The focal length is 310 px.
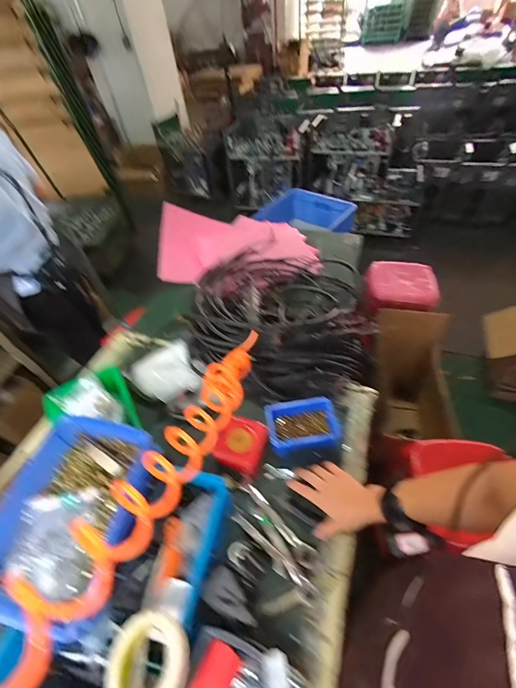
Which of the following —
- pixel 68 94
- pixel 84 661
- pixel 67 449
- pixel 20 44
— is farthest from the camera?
pixel 68 94

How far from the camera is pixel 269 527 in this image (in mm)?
606

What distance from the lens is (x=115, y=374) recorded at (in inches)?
31.50

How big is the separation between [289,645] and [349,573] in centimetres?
14.7

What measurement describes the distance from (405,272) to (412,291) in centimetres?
10.1

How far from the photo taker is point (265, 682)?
1.491 feet

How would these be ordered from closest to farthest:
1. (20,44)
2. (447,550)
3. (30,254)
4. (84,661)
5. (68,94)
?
(447,550), (84,661), (30,254), (20,44), (68,94)

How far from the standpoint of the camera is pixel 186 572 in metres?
0.540

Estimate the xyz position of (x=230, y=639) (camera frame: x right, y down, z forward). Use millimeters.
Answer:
(-41, 437, 461)

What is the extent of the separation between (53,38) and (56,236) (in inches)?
62.43

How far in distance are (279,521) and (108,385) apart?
52.2cm

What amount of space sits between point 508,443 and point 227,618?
5.471 feet

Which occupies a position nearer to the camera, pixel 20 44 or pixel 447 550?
pixel 447 550

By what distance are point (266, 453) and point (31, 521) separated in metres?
0.449

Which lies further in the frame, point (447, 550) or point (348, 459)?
point (348, 459)

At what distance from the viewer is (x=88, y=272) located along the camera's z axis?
1.835 meters

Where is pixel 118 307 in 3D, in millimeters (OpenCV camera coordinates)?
(-905, -237, 2016)

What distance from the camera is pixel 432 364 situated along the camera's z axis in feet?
4.775

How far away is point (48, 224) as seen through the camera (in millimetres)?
1182

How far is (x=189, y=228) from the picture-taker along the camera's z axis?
3.832ft

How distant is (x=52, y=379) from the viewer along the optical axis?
1.684 metres

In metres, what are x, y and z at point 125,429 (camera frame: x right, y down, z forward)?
(-0.255, 0.165, 0.599)

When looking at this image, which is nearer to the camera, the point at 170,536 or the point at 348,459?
the point at 170,536
